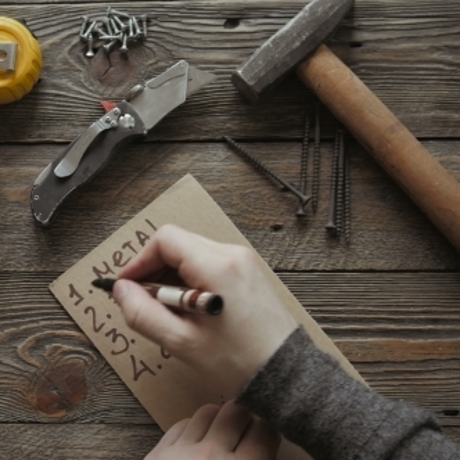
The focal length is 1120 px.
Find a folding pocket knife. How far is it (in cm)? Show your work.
Pixel: (112, 136)
Opposite edges: (31, 205), (193, 67)
Apparent size = √((193 - 31)² + (205 - 67)²) = 213 px
Real size ≈ 15.0 cm
Depth = focal length × real size / apparent size = 1120 × 15.0 / 213 = 78.9 cm
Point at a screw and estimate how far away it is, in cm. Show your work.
Pixel: (347, 190)
Opposite edges: (344, 132), (347, 243)
Apparent size = √((347 - 344)² + (243 - 132)²) = 111 px
Real size ≈ 7.8 cm
Depth = focal length × real size / apparent size = 1120 × 7.8 / 111 = 78.7 cm
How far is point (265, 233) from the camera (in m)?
0.789
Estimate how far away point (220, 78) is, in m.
0.812
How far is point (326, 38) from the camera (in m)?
0.794
